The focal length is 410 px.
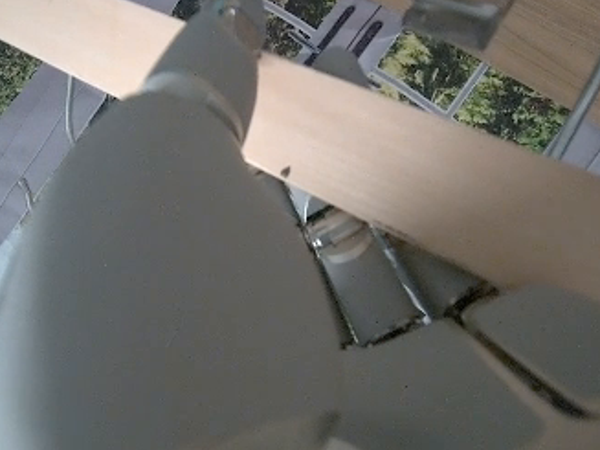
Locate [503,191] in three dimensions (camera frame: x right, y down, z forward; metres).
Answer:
(0.052, -0.008, 0.113)

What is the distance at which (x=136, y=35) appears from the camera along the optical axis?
151 mm

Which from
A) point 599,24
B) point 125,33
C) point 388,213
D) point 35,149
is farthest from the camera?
point 35,149

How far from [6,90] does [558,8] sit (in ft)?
2.646

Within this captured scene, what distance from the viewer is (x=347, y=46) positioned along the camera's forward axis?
597 mm

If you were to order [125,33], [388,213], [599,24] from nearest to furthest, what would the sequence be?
[388,213] < [125,33] < [599,24]

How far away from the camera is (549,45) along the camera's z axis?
1.581 ft

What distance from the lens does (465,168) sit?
116 millimetres

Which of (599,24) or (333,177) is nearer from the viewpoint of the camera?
(333,177)

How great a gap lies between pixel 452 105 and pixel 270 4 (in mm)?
301

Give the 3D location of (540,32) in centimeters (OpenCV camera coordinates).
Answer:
(25.4, -18.8, 47.7)

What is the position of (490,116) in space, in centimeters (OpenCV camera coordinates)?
(23.9, -12.5, 55.6)

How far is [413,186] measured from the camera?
4.72 inches

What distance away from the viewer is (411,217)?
0.394ft

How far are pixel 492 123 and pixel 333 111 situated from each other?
19.41 inches

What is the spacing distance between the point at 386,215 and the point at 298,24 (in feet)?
1.845

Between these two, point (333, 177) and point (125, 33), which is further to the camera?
point (125, 33)

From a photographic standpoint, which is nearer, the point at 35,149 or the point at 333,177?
the point at 333,177

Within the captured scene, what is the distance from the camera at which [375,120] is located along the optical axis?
0.123 m

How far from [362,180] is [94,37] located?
4.71 inches

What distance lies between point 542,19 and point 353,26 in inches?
9.21

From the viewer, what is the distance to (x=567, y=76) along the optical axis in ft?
1.649

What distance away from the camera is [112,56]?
156 mm
